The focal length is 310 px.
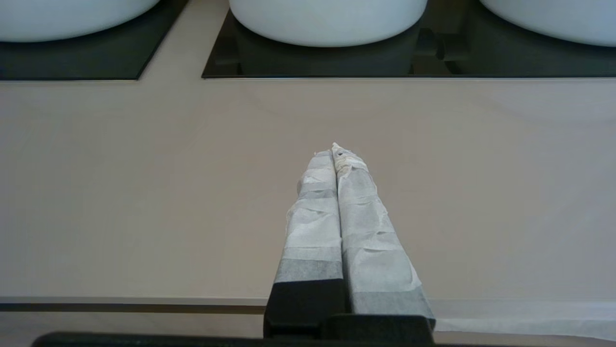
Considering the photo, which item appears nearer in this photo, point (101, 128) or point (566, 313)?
point (566, 313)

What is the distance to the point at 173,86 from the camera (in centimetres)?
36.9

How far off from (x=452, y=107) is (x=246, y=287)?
0.897ft

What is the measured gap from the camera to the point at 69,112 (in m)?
0.347

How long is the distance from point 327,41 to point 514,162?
252 mm

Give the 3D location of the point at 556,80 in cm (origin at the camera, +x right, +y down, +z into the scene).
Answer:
(28.5, -10.9, 35.4)

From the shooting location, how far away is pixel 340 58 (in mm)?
391

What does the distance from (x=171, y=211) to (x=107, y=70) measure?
9.99 inches

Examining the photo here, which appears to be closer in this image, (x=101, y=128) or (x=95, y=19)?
(x=101, y=128)

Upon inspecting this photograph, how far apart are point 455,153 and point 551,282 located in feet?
0.415

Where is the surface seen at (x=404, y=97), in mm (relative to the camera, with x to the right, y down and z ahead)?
(105, -86, 343)

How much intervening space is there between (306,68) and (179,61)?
16.8 centimetres

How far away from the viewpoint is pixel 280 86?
362 millimetres

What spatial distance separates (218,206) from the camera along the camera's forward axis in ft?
0.865

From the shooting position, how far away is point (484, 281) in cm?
21.9

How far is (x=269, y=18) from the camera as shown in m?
0.384

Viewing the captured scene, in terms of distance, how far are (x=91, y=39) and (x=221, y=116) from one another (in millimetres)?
275

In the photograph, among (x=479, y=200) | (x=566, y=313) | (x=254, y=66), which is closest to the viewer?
(x=566, y=313)

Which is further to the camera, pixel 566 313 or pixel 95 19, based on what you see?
pixel 95 19

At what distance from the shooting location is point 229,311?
211mm

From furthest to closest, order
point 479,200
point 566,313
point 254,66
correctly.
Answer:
point 254,66 > point 479,200 > point 566,313

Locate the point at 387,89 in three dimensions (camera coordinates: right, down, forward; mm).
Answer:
(88, -96, 351)

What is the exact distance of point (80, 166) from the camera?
297 millimetres
